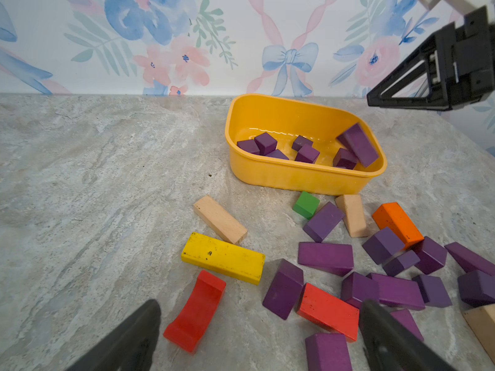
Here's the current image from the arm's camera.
which side of the image does the purple brick at pixel (328,217) need to move toward to line up with the gripper?
a. left
b. right
a
Seen in this image, does the gripper lie left or right of the yellow storage bin at pixel (287,119)?
a. right
b. left
b
If the robot moves its gripper to the right, does the gripper move away from the red block at pixel (186,330)?
a. Yes
b. No
a
To get the yellow storage bin at pixel (287,119) to the red block at pixel (186,330), which way does it have to go in the frame: down or up?
a. up
b. down
b
In this wrist-camera image, is the yellow storage bin at pixel (287,119) farther from the camera than the red block at pixel (186,330) or closer to it?
a. closer
b. farther
b
Advancing 10 cm: do the gripper fingertips pass the purple brick at pixel (328,217)?
a. No
b. Yes
a
